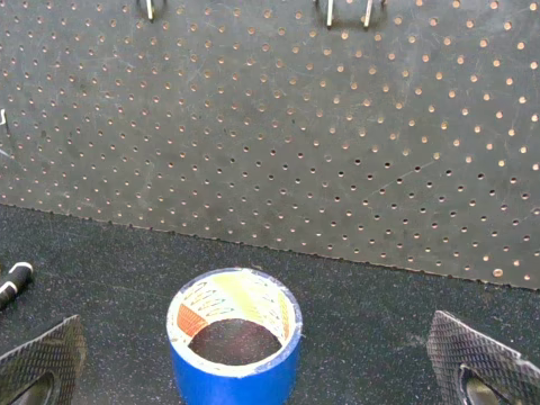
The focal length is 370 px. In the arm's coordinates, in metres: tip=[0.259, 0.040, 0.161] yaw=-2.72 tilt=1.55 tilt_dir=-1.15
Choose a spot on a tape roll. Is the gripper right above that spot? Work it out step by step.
Tape roll: pixel (239, 293)
Going straight down, the gripper lands: below the image
Error right in the image: about -0.013 m
Error up in the image: about 0.146 m
Image right, in the arm's axes = (cos(yaw), sin(yaw)) = (cos(-2.72), sin(-2.72)) = (-0.912, -0.409)
Image up, in the arm's axes = (-sin(yaw), cos(yaw)) = (0.409, -0.912)
Move = error right * image right + error up * image up = -0.013 * (-0.912, -0.409) + 0.146 * (0.409, -0.912) = (0.072, -0.128) m
Goal = tip + move = (0.259, 0.040) + (0.072, -0.128) = (0.331, -0.088) m
Length of the move = sqrt(0.072^2 + (-0.128)^2) = 0.147 m
Lined up (within 0.02 m)? 0.147 >= 0.02, so no
